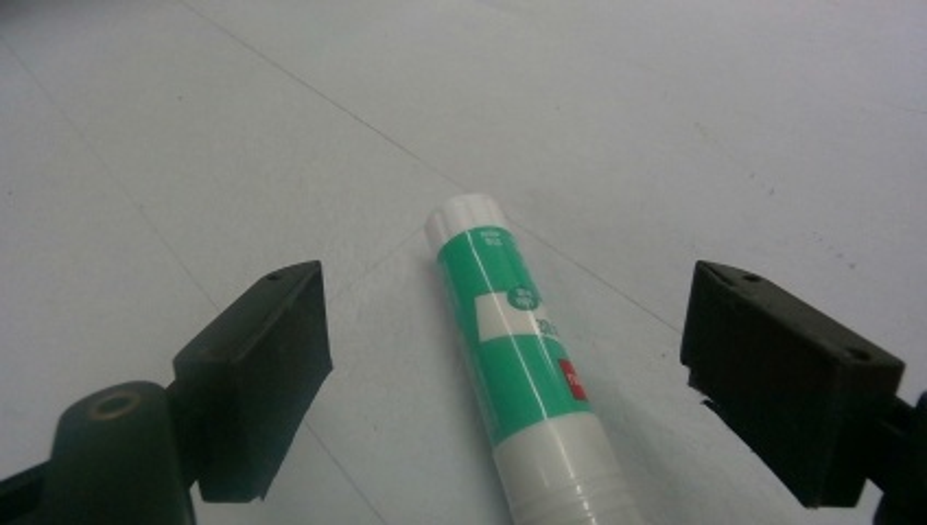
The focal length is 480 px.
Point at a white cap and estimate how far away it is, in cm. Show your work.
Position in the image: (468, 219)
Edges: (425, 231), (499, 205)
Apparent size = sqrt((499 - 425)**2 + (231 - 205)**2) = 78 px
Physical size ~ 2.4 cm
Depth = focal length * physical size / apparent size = 480 * 2.4 / 78 = 14.8 cm
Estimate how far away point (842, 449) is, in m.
0.064
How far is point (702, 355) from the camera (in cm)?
9.0
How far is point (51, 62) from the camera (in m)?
0.260
